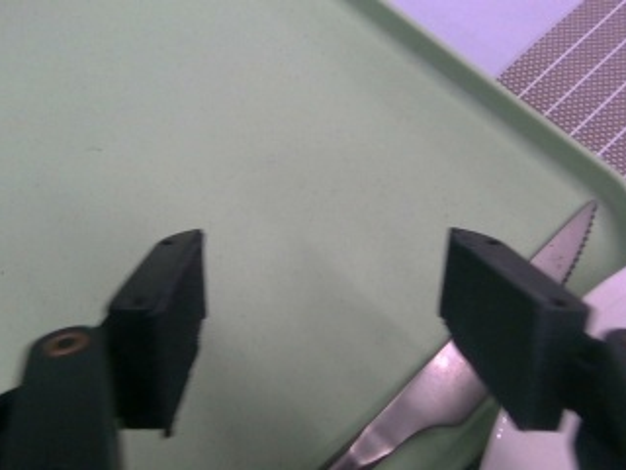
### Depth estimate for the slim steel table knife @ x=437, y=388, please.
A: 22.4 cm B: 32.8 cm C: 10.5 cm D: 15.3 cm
D

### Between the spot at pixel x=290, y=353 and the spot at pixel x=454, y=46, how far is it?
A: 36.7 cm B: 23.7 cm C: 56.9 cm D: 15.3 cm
D

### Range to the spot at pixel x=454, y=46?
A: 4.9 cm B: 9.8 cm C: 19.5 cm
C

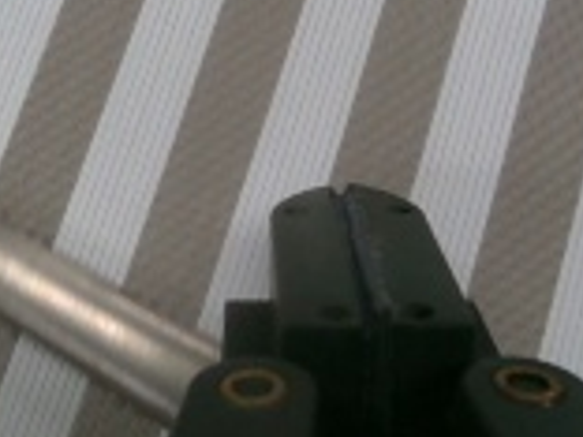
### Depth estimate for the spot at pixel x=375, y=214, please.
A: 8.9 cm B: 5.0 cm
A

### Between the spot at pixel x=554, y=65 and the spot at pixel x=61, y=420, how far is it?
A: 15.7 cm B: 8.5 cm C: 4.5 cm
B

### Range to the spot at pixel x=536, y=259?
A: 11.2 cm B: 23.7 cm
A

